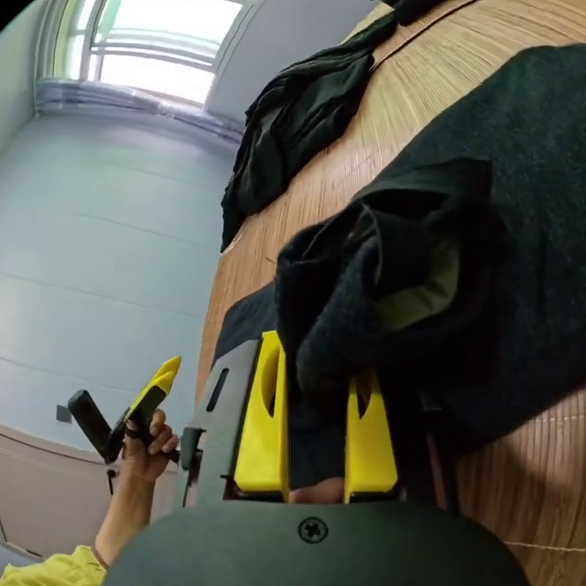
Between the surface at (363,463) and the surface at (102,317), which is nearer the lens?
The surface at (363,463) is in front.
Between the surface at (193,307) and the surface at (309,166), which is nearer the lens?
The surface at (309,166) is in front.
Between the surface at (296,181) and the surface at (174,225), which is nearer the lens?
The surface at (296,181) is in front.
How far is it from the surface at (102,317) over to the surface at (363,463)?
It's about 1.97 m.
